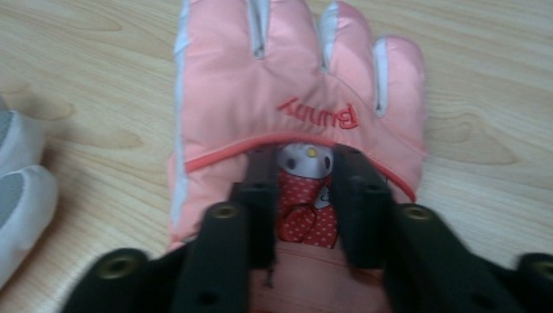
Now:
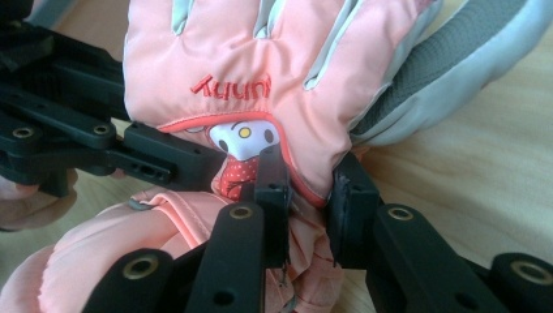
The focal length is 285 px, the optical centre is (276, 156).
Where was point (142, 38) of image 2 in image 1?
moved
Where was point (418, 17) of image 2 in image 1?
moved
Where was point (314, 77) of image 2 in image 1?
moved
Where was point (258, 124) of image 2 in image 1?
moved
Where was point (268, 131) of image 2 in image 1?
moved
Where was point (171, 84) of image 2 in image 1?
moved
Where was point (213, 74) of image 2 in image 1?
moved
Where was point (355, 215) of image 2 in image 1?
on the gripper
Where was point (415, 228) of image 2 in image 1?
on the gripper
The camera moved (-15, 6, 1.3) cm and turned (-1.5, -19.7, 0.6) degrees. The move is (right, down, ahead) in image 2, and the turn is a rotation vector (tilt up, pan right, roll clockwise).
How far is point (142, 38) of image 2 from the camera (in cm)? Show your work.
Match in image 1: it moved, so can't triangulate
Depth ≈ 8.9 cm
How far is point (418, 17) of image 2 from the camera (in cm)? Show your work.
Match in image 1: it moved, so can't triangulate
Depth ≈ 7.3 cm
